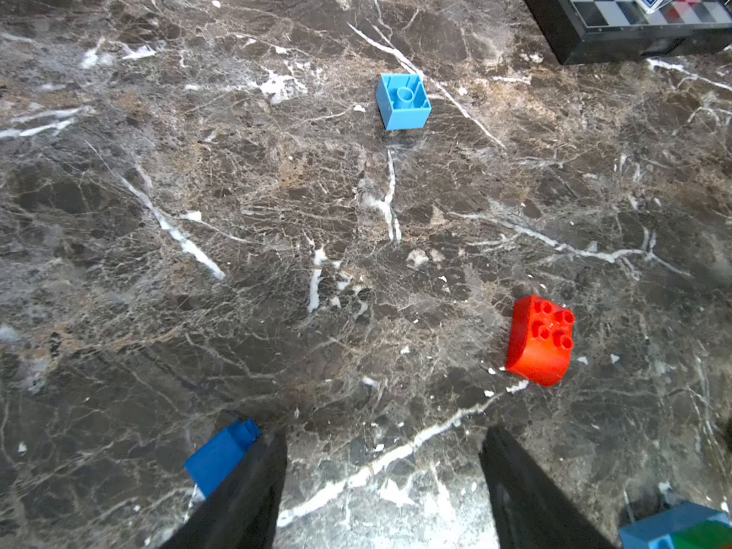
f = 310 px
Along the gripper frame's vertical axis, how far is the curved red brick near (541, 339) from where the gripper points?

down: 3.6 centimetres

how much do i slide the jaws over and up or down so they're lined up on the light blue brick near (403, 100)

right: 1.7 centimetres; up: 8.7 centimetres

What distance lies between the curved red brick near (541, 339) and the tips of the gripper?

13.8 centimetres

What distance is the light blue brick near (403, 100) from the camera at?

22.7 centimetres

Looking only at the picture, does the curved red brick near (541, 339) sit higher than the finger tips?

yes

